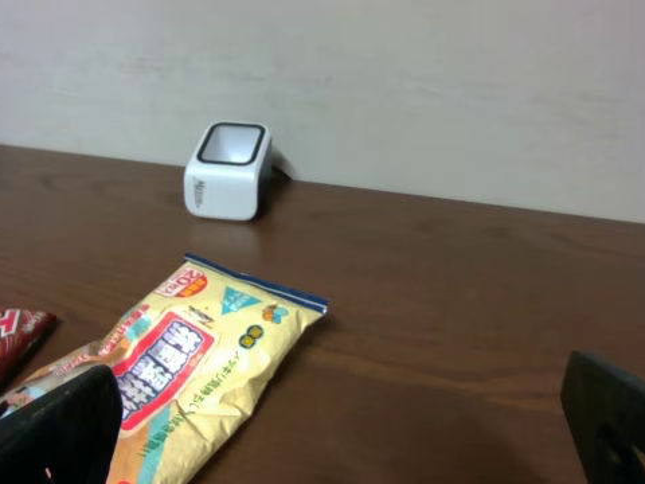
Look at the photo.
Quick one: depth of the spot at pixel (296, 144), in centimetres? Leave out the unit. 61.0
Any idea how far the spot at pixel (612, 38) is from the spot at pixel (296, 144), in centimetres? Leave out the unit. 39.3
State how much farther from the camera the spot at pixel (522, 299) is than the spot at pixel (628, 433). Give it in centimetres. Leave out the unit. 33.5
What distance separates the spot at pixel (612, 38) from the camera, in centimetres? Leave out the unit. 46.8
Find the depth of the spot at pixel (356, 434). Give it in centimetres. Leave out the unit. 27.8
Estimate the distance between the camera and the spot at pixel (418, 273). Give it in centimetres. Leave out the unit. 44.1
